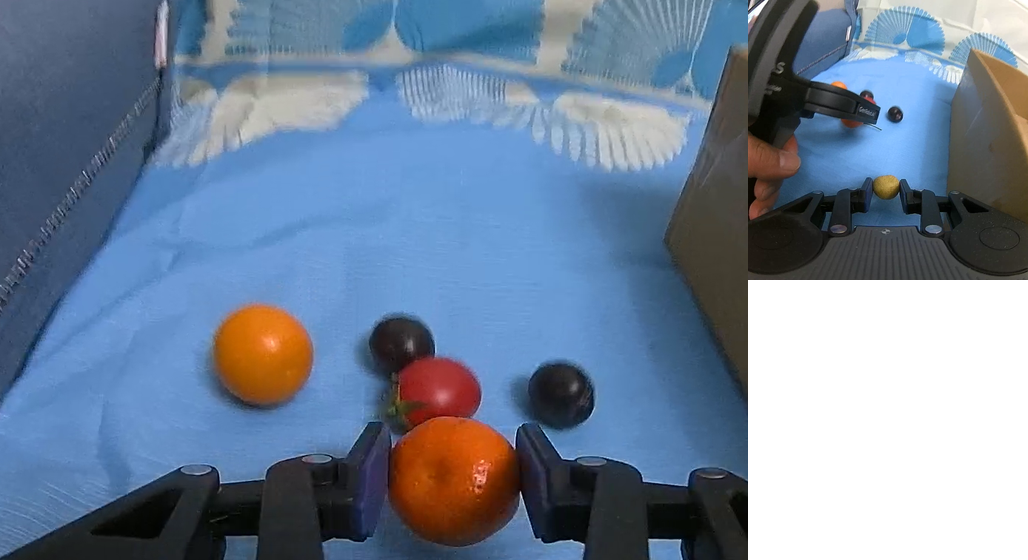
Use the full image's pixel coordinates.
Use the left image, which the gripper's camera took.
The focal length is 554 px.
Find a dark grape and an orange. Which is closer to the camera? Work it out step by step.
Dark grape: pixel (561, 393), depth ≈ 21.2 cm
Orange: pixel (262, 355), depth ≈ 19.0 cm
Comparison: 19.0 < 21.2
Closer: orange
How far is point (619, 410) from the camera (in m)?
0.231
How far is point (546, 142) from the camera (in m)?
0.397
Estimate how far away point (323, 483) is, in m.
0.100
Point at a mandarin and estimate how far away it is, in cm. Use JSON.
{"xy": [453, 481], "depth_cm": 12.6}
